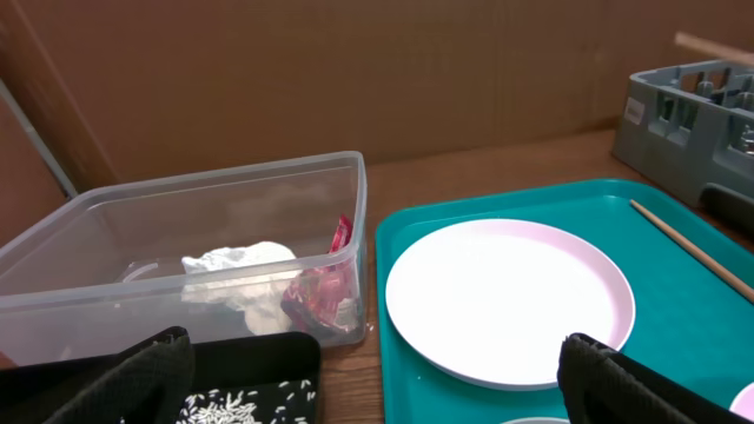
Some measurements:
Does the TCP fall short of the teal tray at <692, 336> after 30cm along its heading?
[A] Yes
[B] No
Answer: [B]
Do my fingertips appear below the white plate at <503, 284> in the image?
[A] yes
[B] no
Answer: [A]
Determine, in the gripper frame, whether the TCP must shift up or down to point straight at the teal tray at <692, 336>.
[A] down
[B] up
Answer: [A]
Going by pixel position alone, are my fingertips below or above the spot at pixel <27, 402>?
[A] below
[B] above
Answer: [B]
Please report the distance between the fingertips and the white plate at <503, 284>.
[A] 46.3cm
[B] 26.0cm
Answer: [B]
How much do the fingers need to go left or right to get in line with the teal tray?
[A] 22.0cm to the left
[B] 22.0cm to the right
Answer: [B]
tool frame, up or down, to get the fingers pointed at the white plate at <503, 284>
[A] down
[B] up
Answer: [A]
